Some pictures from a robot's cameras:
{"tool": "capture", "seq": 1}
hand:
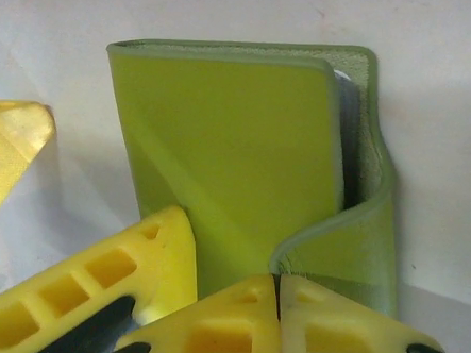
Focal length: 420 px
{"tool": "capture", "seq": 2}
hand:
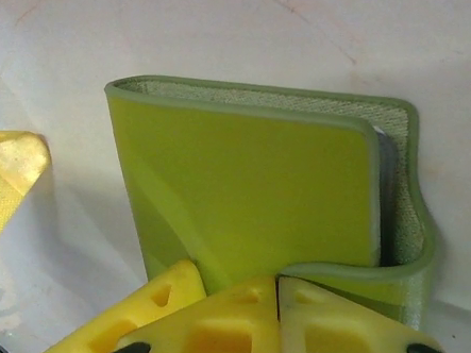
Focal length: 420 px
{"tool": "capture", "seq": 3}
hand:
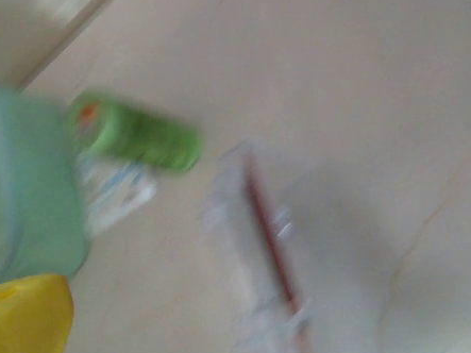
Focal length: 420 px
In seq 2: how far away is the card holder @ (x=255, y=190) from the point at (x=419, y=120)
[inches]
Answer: 1.4
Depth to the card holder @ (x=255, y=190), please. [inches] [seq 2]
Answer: 3.5
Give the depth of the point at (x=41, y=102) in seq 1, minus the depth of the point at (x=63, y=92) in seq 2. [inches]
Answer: 1.5
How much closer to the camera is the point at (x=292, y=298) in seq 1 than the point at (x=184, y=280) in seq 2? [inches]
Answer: 1.1
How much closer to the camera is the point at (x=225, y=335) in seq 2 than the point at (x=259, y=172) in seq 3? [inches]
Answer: 10.8
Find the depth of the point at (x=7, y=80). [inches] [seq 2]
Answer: 6.8
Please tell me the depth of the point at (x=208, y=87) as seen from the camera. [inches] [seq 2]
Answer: 4.1
